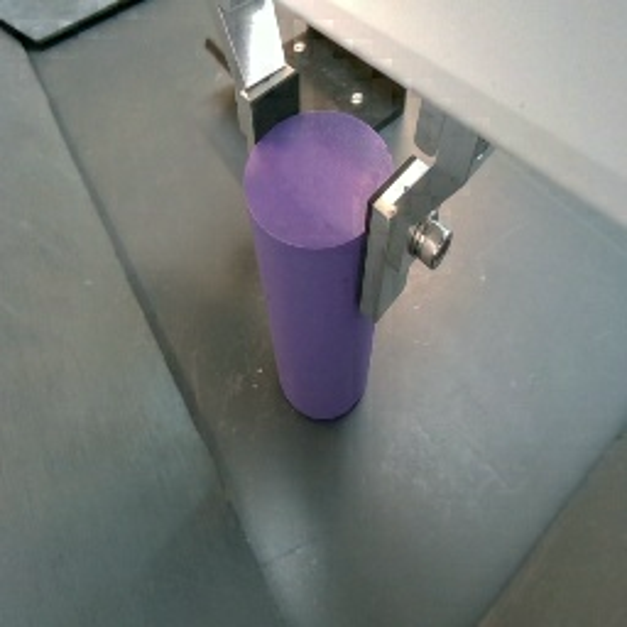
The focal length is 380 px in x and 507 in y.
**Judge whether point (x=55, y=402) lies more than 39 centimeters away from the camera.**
nope

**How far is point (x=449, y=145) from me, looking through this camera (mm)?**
approx. 98 millimeters

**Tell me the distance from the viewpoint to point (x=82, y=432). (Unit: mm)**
approx. 155 millimeters

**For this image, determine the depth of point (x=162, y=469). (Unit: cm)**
approx. 16.5 centimeters

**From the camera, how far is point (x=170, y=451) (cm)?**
approx. 17.3 centimeters

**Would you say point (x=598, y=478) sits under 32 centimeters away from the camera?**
yep

